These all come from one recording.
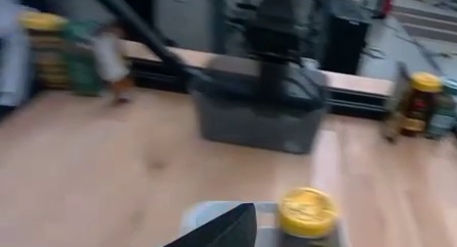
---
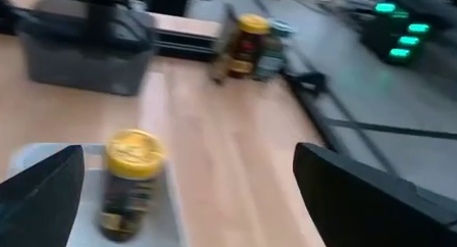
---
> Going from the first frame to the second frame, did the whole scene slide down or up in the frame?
Up.
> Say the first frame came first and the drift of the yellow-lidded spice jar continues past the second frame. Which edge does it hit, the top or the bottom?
The top.
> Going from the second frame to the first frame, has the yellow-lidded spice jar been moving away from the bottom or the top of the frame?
The top.
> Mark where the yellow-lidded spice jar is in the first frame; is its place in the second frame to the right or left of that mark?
Left.
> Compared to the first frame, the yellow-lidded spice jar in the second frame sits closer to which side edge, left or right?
Left.
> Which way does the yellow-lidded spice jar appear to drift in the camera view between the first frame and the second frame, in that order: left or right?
Left.
